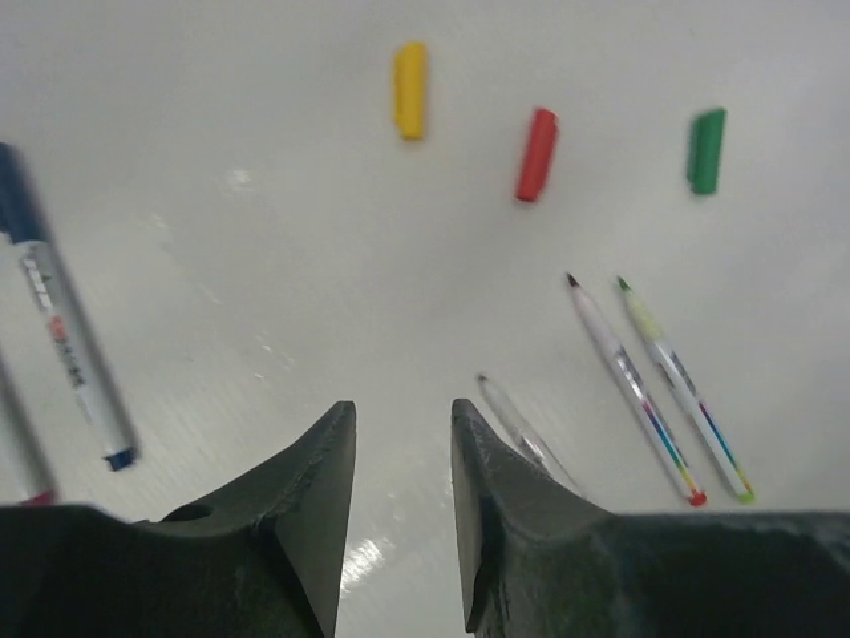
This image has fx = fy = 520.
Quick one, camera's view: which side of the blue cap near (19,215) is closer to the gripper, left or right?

right

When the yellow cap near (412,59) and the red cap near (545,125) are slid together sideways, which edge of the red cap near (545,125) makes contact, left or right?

left

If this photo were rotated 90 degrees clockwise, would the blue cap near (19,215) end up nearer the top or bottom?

top

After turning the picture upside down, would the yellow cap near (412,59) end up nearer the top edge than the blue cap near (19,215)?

no

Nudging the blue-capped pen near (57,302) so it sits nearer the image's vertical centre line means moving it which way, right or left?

right

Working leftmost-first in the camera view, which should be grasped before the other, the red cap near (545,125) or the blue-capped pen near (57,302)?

the blue-capped pen

